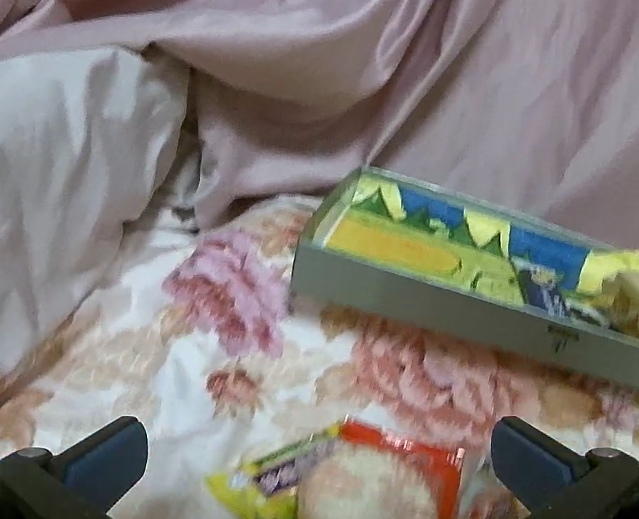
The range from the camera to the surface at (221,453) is 29.0 cm.
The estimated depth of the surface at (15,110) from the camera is 27.2 cm.
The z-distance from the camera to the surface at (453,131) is 63.7 cm.
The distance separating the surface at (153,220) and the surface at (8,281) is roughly 21.3 cm.
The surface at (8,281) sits 27.1 cm from the camera.
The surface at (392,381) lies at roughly 37.6 cm from the camera.
